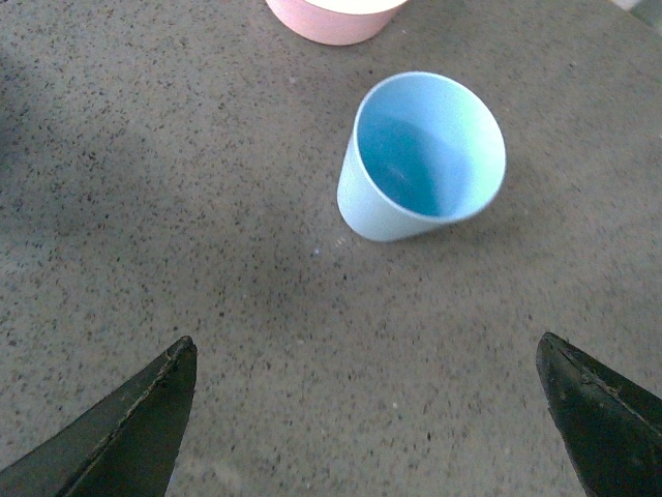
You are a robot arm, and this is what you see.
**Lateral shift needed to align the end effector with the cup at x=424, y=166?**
Roughly 4.8 cm to the right for the cup at x=424, y=166.

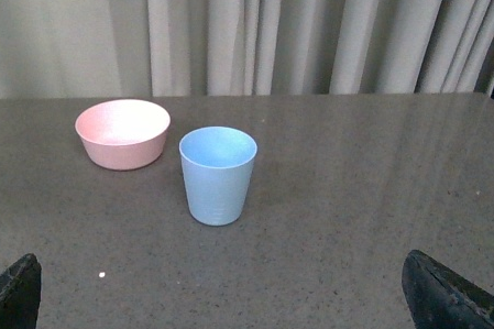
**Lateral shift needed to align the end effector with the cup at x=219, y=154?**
Roughly 2.9 cm to the right for the cup at x=219, y=154.

